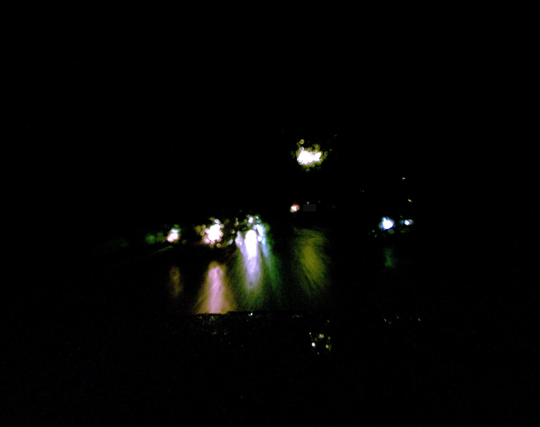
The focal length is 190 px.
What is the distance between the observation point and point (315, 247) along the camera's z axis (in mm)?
8194

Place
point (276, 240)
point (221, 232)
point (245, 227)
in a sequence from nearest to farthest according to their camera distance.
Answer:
point (221, 232) → point (276, 240) → point (245, 227)

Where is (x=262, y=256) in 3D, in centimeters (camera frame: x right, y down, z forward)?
(-31, 151, 707)

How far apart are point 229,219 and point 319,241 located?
475 cm

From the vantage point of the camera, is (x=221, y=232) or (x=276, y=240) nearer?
(x=221, y=232)

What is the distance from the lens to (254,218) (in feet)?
57.2

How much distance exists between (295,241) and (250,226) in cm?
795

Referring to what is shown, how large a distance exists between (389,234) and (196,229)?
8.43 m

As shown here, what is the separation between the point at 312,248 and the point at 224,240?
3.76 metres

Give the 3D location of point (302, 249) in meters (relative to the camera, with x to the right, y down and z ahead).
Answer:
(1.33, 1.43, 7.95)

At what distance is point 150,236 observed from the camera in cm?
898

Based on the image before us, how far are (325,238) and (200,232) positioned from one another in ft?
26.4

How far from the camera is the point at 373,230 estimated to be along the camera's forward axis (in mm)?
8829

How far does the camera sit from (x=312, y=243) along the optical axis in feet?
30.2

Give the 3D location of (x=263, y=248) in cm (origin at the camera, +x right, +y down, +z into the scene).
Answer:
(-36, 148, 862)

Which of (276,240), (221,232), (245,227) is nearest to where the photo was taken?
(221,232)

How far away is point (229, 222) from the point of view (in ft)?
29.6

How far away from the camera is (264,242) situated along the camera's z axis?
10053 mm

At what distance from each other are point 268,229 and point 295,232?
4078 mm

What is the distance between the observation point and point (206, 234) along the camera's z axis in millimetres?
6914

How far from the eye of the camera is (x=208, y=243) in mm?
6790
